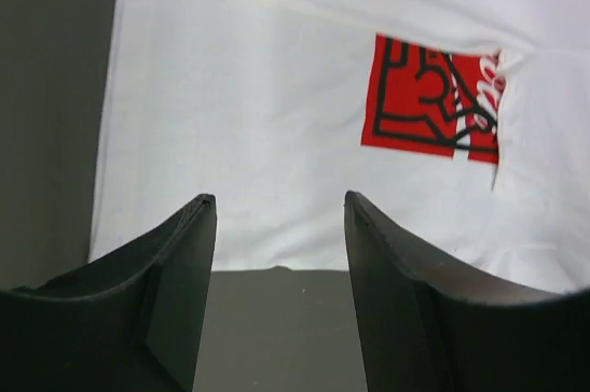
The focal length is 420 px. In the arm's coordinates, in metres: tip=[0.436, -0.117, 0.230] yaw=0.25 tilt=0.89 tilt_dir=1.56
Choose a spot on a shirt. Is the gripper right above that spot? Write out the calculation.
Shirt: at (250, 104)
Spot straight below the gripper: (205, 166)
Offset right in the image ≈ 0.039 m
Offset up in the image ≈ 0.052 m
Image right, in the arm's axes = (cos(yaw), sin(yaw)) = (cos(0.25), sin(0.25)) = (0.969, 0.247)
Image up, in the arm's axes = (-sin(yaw), cos(yaw)) = (-0.247, 0.969)
Move = offset right * image right + offset up * image up = 0.039 * (0.969, 0.247) + 0.052 * (-0.247, 0.969) = (0.025, 0.060) m
New position = tip + move = (0.436, -0.117) + (0.025, 0.060) = (0.461, -0.057) m
Distance to move = sqrt(0.025^2 + 0.060^2) = 0.065 m
Lined up (within 0.02 m)? 0.065 >= 0.02, so no
